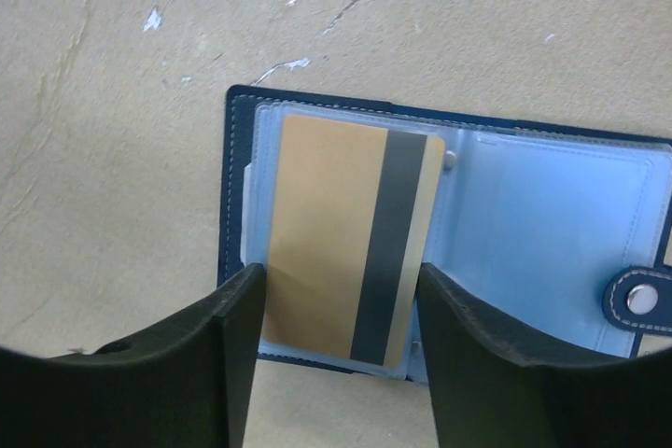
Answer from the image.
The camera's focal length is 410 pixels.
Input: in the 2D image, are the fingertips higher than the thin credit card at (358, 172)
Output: No.
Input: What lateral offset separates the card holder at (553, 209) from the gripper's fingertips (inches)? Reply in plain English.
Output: 2.9 inches to the right or so.
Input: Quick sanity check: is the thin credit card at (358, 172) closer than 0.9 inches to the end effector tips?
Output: no
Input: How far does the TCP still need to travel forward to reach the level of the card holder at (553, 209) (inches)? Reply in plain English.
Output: That'd be 0.5 inches.
